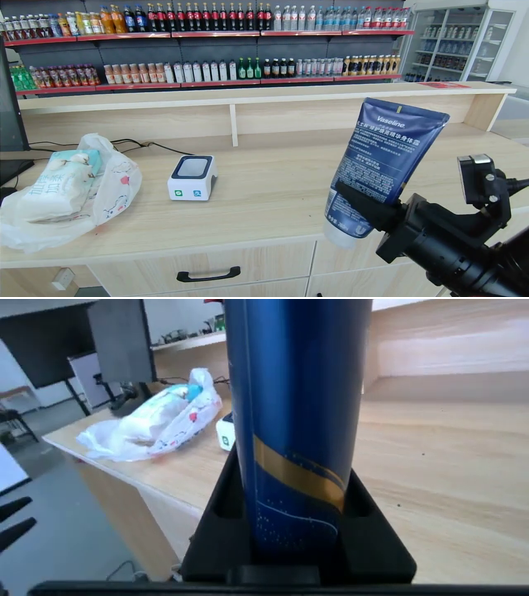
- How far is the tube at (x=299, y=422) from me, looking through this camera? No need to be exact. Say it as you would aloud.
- Six centimetres.
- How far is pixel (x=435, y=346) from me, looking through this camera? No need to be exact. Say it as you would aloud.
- Fifty-three centimetres.
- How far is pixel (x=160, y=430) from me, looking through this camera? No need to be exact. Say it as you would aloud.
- Sixty-five centimetres.
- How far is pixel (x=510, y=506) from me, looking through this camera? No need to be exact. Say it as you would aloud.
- Twenty-six centimetres.
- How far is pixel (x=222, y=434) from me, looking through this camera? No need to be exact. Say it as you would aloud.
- Fifty-one centimetres.
